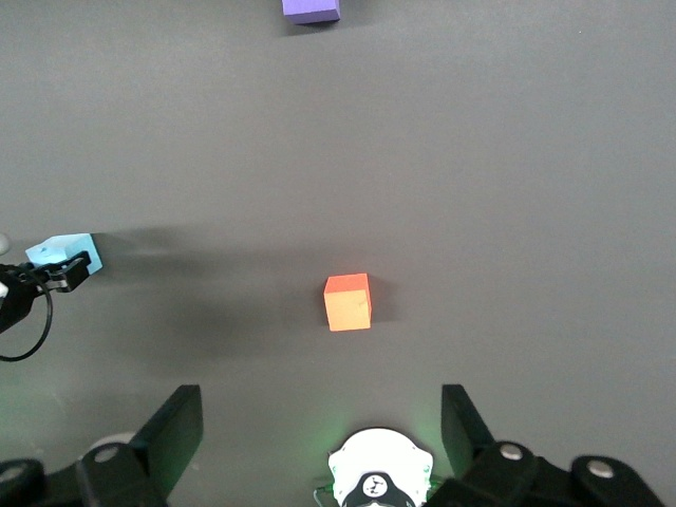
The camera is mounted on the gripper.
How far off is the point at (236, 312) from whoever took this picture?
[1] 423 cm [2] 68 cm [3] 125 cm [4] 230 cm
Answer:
2
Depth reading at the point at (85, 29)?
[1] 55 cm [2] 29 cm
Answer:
1
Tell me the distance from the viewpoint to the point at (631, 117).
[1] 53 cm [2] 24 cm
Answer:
1
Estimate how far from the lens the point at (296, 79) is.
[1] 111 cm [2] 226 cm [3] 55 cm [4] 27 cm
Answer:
3
